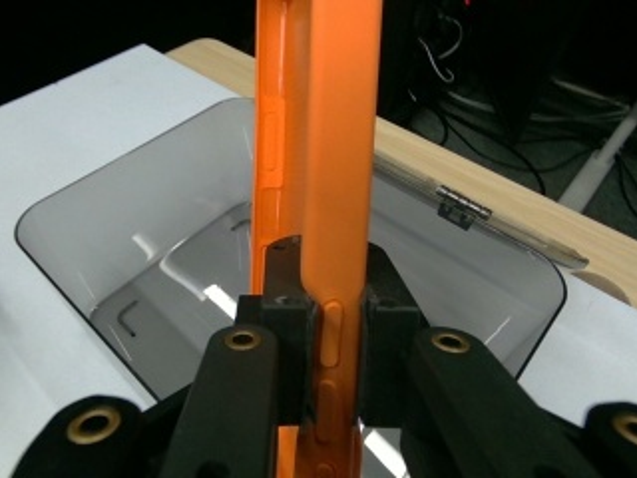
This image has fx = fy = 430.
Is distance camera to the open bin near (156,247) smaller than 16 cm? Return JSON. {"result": false}
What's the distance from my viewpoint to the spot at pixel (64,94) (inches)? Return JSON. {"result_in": 18.1}
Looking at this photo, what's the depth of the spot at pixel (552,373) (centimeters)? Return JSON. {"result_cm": 28.7}
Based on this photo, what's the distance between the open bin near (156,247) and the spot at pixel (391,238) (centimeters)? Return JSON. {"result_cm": 18.2}
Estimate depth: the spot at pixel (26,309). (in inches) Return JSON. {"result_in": 11.2}
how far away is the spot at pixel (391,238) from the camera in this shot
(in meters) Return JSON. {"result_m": 0.350}
